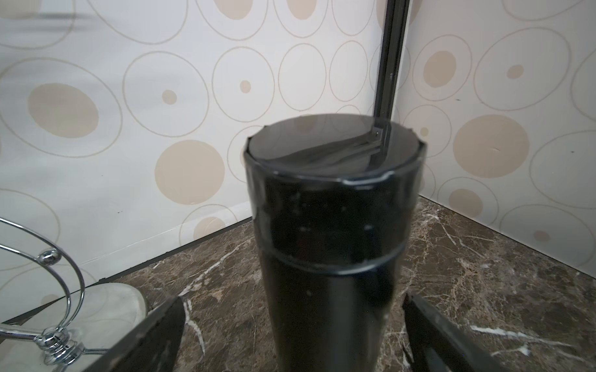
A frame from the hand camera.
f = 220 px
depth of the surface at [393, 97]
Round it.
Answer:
49 centimeters.
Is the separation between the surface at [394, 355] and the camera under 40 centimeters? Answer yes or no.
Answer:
Yes.
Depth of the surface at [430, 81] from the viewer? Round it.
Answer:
Close to 43 centimeters.
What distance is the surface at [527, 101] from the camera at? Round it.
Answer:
Somewhere near 33 centimeters.
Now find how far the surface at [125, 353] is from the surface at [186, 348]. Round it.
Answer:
Estimated: 21 centimeters.
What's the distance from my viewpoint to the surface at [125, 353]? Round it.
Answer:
I'd estimate 6 centimeters.
